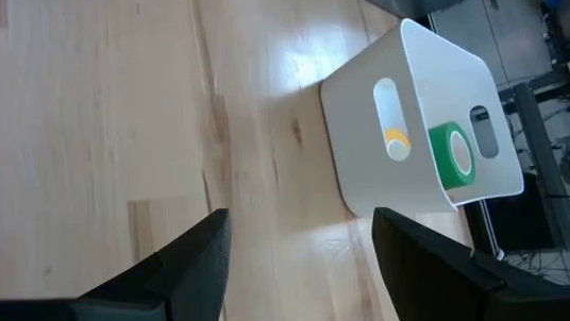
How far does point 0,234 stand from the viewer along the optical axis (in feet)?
0.427

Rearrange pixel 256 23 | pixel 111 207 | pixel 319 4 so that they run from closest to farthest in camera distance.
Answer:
pixel 111 207 < pixel 256 23 < pixel 319 4

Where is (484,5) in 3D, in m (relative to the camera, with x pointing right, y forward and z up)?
(2.006, 3.539, 1.554)

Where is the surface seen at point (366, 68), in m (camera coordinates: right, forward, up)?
(0.059, 0.253, 0.066)

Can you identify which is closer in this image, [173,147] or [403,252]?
[403,252]

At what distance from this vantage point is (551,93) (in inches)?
101.14

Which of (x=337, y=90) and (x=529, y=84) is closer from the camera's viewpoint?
(x=337, y=90)

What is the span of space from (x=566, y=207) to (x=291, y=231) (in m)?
2.781

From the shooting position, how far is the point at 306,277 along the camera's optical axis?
230mm

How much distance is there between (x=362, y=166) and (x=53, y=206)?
19.4 centimetres

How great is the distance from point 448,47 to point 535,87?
2.946 m

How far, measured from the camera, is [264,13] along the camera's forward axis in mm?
273

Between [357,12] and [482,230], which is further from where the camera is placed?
[482,230]

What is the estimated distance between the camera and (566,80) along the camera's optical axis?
2.503m

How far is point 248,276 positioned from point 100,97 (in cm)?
12.6

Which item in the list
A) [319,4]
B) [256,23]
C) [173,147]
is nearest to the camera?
[173,147]

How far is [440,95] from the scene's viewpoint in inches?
15.30

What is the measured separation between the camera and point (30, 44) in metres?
0.155

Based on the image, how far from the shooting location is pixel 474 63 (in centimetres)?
35.1

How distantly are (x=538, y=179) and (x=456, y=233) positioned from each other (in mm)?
2523

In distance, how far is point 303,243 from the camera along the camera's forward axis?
23.7 cm

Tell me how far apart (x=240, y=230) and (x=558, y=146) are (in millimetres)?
3164

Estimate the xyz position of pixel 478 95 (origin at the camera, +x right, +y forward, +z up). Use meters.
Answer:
(0.206, 0.374, 0.070)
